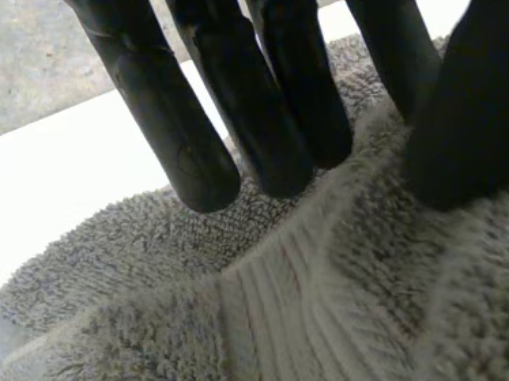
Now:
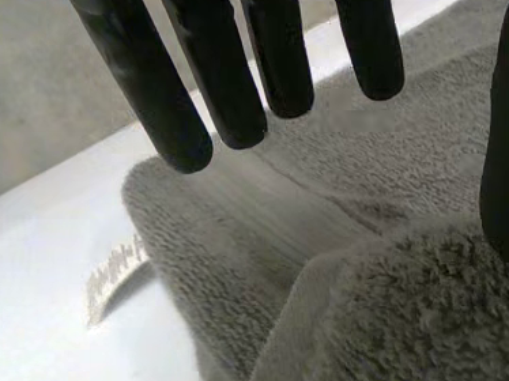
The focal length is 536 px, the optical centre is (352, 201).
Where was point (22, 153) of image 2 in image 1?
out of view
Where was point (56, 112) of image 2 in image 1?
out of view
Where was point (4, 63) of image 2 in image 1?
out of view
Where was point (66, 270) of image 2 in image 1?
out of view
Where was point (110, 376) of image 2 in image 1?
out of view
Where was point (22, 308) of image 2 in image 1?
out of view
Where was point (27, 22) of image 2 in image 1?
out of view
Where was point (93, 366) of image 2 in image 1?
out of view
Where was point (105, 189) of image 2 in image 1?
out of view
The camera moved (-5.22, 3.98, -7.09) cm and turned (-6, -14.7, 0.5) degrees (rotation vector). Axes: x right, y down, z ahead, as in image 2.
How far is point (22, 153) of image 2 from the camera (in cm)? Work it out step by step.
Same point in image 1: out of view, so can't triangulate
Estimated depth ≈ 57.6 cm
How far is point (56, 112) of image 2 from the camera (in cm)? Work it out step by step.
Same point in image 1: out of view, so can't triangulate
Estimated depth ≈ 57.2 cm
